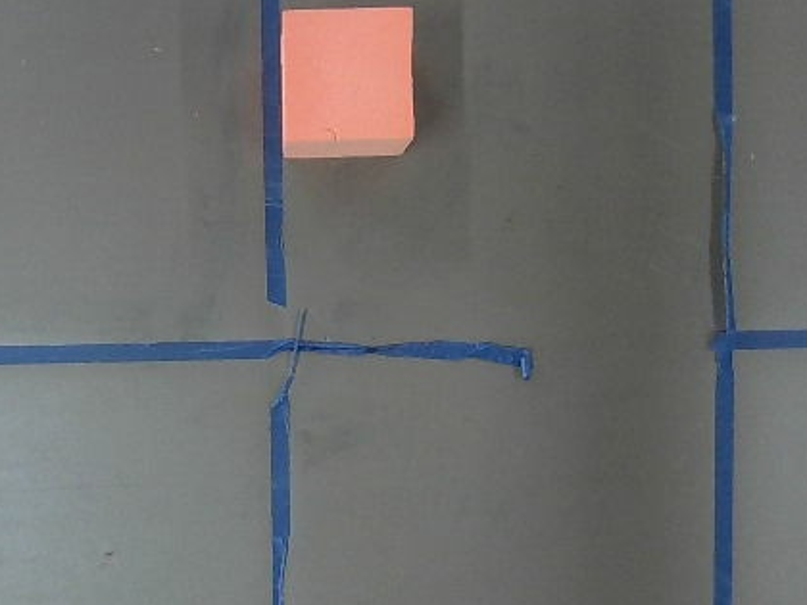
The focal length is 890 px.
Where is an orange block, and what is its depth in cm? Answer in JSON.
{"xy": [348, 108], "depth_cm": 41.5}
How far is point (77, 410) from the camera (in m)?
0.480
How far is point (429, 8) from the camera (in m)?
0.470
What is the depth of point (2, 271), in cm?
47.7
